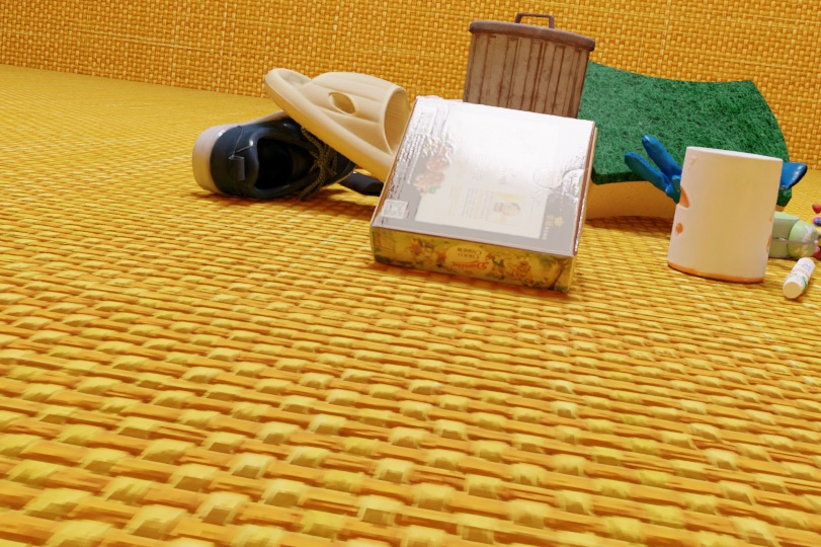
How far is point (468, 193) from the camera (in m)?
0.67
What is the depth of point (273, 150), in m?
0.90
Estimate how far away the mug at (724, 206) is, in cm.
80.4
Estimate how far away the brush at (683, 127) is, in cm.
108.6
